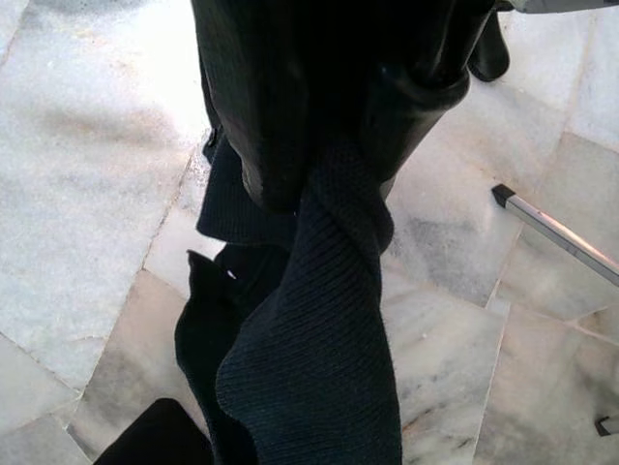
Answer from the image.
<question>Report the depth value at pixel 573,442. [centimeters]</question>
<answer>70.0 centimeters</answer>
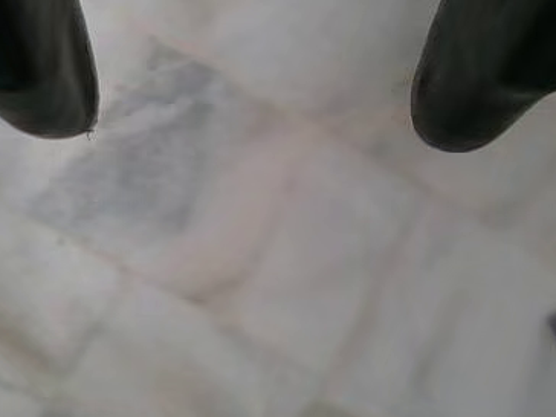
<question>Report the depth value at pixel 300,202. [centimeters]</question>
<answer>68.9 centimeters</answer>
